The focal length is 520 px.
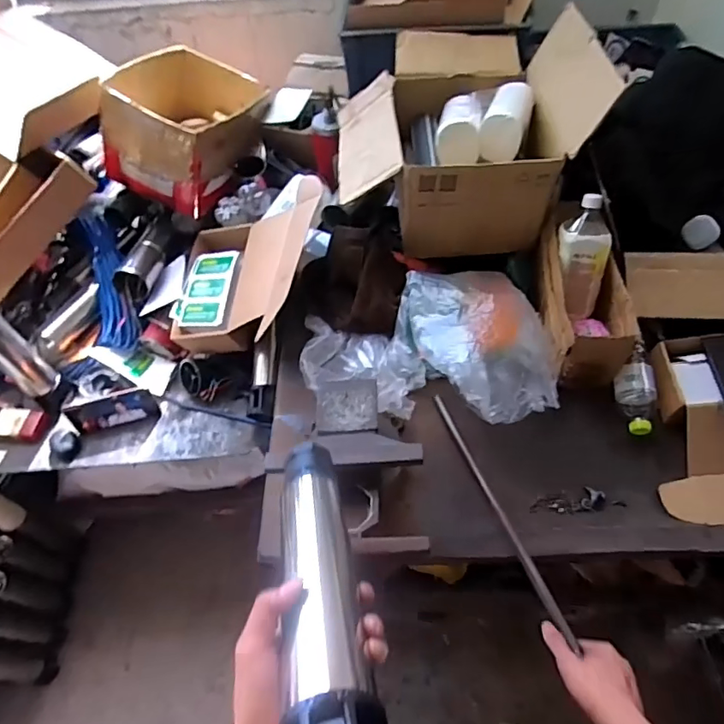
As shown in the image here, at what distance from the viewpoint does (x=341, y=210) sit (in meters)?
1.078

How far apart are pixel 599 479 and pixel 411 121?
768 millimetres

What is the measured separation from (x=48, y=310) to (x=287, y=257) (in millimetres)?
639

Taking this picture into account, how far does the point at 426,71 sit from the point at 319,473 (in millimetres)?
846

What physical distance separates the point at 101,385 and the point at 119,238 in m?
0.385

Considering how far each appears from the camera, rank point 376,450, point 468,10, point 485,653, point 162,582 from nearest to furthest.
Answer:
point 376,450 → point 468,10 → point 485,653 → point 162,582

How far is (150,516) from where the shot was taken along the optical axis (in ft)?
5.162

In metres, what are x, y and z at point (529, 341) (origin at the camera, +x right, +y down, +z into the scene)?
(0.278, -0.032, 0.842)

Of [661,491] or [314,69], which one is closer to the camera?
[661,491]

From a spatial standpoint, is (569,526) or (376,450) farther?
(569,526)

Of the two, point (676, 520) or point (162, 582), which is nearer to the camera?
point (676, 520)

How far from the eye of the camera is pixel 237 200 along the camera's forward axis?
1094mm

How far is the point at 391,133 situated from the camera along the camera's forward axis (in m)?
0.921

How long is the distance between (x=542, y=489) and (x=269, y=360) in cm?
55.8

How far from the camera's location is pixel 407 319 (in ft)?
2.896

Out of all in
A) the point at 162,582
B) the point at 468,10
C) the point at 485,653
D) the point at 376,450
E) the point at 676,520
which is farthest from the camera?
the point at 162,582

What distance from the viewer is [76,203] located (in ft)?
3.627

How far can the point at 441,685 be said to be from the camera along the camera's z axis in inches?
50.91

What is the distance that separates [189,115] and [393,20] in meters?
0.605

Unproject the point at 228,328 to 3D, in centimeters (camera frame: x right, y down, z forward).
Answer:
(-24.9, -6.2, 98.6)

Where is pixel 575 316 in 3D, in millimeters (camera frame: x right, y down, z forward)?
(383, -81, 908)

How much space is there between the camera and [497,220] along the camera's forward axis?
919 mm

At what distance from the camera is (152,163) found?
44.42 inches
